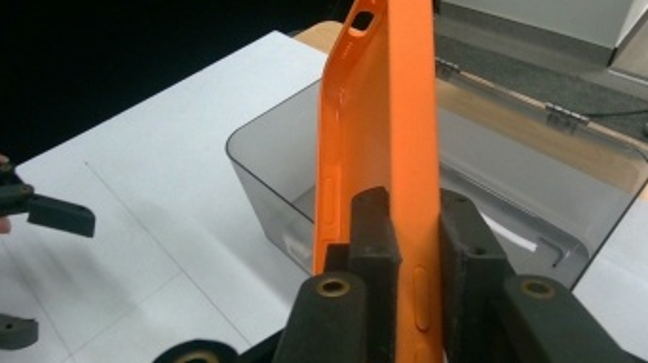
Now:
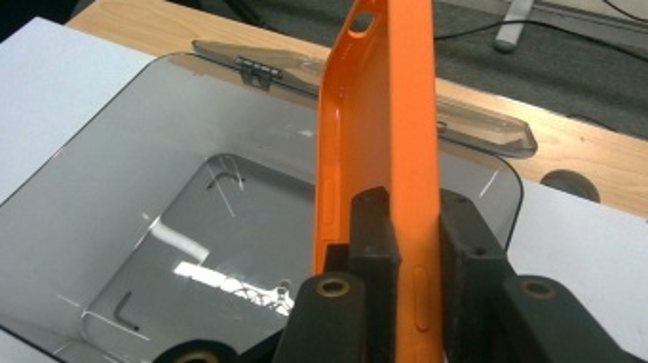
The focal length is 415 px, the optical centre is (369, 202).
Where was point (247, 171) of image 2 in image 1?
hidden
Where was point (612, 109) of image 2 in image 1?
out of view
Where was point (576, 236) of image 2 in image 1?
out of view
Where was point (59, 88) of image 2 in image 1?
[280, 76]
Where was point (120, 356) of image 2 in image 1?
[287, 253]
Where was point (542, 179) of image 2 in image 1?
out of view
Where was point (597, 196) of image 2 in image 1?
out of view
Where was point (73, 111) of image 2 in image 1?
[286, 92]
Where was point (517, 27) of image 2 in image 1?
out of view
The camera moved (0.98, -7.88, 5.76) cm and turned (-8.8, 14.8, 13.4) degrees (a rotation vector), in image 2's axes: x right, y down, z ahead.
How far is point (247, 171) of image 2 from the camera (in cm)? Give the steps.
Same point in image 1: hidden, so can't triangulate
Estimated depth ≈ 32.5 cm
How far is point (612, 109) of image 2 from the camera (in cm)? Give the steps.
Same point in image 1: out of view, so can't triangulate
Estimated depth ≈ 127.3 cm
